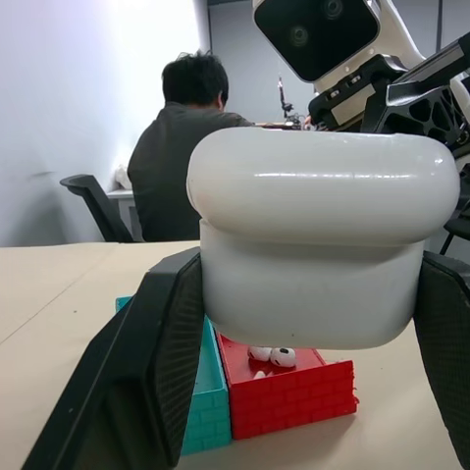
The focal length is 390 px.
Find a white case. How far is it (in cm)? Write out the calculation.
Position in the image: (323, 239)
Opposite edges: (200, 235), (423, 244)
Span in pixels = √((423 - 200)² + (244 - 235)²) = 223 px
Physical span ≈ 5.0 cm
Depth = focal length × physical span / span in pixels = 390 × 5.0 / 223 = 8.7 cm
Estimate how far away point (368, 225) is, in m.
0.077
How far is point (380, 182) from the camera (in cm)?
7.6
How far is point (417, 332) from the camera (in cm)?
9.0
